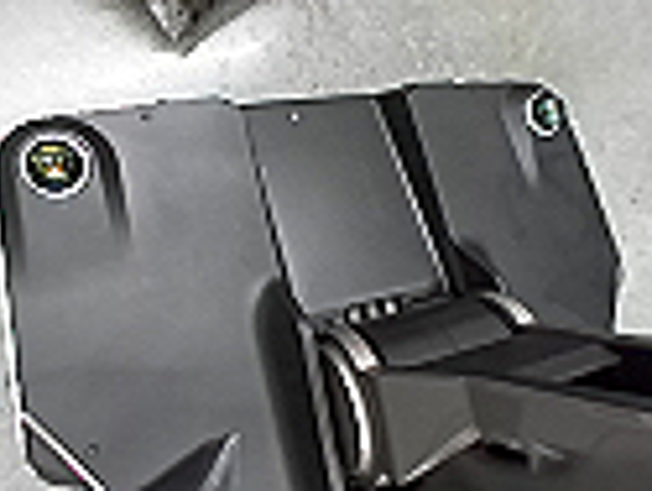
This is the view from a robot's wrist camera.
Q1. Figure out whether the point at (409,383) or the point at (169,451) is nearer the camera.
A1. The point at (409,383)

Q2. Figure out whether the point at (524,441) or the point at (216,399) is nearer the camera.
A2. The point at (524,441)

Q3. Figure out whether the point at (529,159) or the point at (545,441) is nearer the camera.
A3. The point at (545,441)

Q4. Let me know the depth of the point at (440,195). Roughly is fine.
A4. About 53 centimetres

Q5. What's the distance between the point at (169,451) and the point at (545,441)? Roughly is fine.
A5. About 29 centimetres

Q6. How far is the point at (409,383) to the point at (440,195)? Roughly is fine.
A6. About 26 centimetres

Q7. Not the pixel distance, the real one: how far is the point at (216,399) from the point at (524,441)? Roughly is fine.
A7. About 25 centimetres

